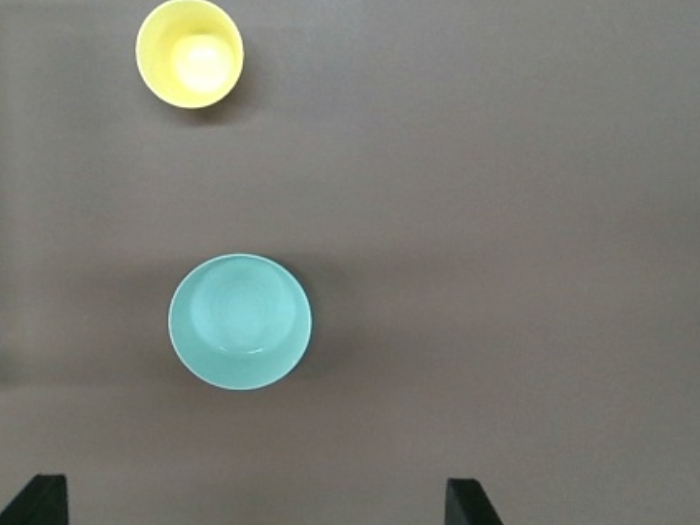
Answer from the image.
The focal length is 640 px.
Which is closer to the camera if you compare the spot at pixel (30, 492) and the yellow cup at pixel (190, 53)?
Answer: the spot at pixel (30, 492)
From this vantage point, how far off is the pale green bowl at pixel (240, 322)? Round it.
Answer: 57 cm
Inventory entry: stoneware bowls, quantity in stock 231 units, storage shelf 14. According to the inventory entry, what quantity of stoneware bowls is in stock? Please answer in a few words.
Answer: 231 units
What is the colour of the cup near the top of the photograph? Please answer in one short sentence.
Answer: The cup is yellow.
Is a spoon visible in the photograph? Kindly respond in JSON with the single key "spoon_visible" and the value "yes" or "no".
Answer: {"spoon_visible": "no"}
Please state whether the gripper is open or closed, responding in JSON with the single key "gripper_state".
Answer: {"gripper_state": "open"}
